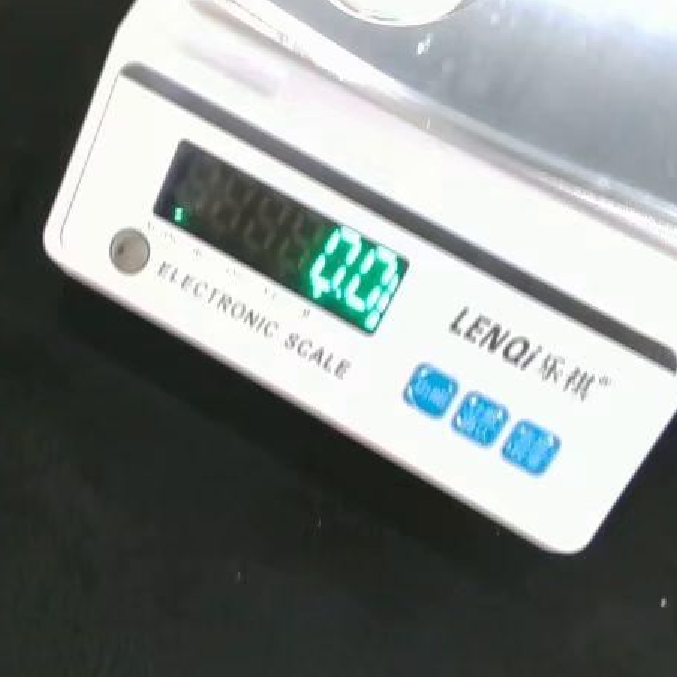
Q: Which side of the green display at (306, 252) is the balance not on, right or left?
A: Left.
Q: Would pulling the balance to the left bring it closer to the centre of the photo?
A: Yes.
